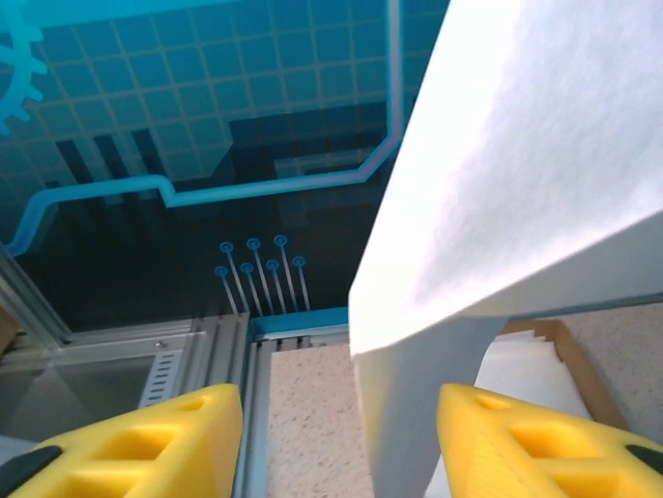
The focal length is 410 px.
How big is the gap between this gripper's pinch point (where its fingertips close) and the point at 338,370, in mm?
443

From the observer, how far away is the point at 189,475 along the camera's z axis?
6.4cm

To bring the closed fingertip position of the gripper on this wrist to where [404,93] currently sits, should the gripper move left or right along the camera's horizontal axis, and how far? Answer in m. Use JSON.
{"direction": "right", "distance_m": 0.076}

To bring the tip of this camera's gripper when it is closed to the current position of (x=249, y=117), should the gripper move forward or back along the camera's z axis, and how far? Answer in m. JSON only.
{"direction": "forward", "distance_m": 0.349}

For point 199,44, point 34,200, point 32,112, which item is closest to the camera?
point 199,44

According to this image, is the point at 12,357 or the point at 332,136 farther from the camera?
the point at 12,357

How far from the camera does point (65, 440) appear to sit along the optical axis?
66 millimetres

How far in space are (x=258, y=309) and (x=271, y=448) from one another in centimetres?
21.8

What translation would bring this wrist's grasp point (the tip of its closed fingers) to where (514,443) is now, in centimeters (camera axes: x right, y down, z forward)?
(2.7, -0.4, -2.9)

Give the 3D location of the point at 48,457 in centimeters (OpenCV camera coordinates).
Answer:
(-4.3, 3.1, 6.1)

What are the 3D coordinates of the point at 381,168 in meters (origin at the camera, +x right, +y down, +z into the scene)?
(0.058, -0.101, 0.487)

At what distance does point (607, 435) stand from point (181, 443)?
0.069 meters

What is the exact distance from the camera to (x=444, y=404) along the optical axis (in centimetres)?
8.8

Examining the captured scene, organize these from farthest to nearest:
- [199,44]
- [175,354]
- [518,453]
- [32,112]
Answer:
1. [175,354]
2. [32,112]
3. [199,44]
4. [518,453]

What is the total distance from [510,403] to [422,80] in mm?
413

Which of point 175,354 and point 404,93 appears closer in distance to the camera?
point 404,93

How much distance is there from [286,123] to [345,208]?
0.424 feet

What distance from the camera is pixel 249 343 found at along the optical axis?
58.4 centimetres

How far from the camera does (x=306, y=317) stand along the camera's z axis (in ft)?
2.029

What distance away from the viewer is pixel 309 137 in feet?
1.504

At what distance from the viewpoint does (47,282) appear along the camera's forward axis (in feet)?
1.844

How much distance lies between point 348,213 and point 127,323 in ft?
1.258

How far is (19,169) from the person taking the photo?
461 millimetres

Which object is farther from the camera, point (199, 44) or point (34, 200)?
point (34, 200)

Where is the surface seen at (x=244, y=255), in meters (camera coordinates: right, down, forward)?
(-0.120, 0.003, 0.554)

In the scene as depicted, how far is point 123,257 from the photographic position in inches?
21.42

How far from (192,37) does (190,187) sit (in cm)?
16.6
